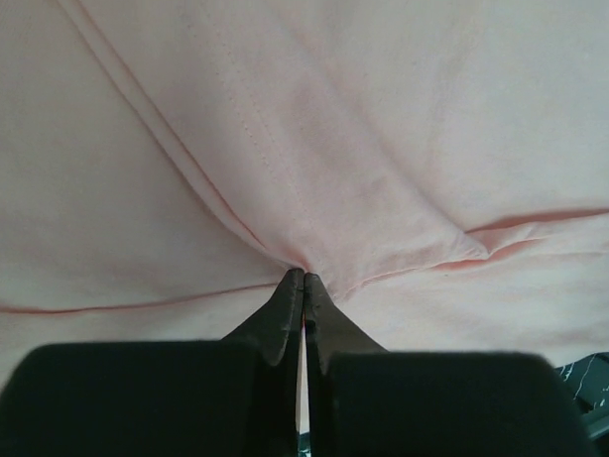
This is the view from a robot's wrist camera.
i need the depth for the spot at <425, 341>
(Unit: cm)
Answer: 21 cm or so.
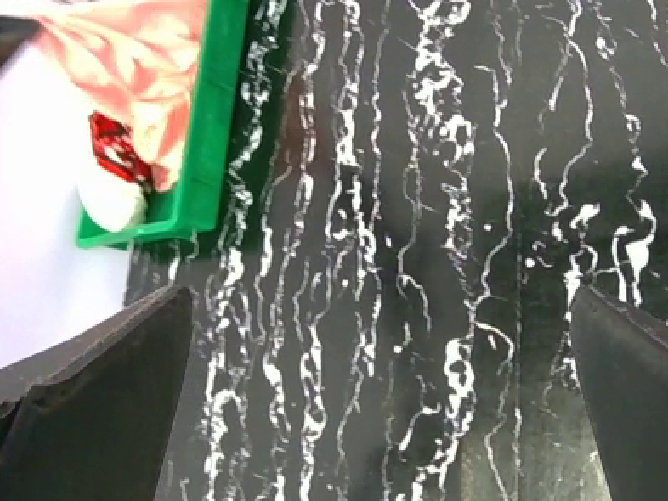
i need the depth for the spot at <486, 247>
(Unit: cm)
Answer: 51 cm or so.
